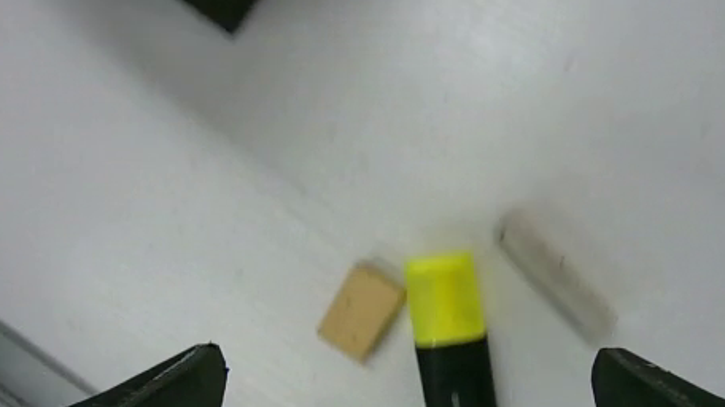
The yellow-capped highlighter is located 3.4 inches from the end effector's fingertips.
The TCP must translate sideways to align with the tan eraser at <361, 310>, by 0.7 inches to the left.
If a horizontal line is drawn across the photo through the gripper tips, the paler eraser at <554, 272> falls above it.
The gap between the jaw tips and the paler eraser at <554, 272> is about 3.5 inches.
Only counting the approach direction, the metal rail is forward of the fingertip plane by 2.6 inches.
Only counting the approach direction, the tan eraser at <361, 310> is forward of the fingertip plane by 2.5 inches.
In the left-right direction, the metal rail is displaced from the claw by 6.3 inches to the left.
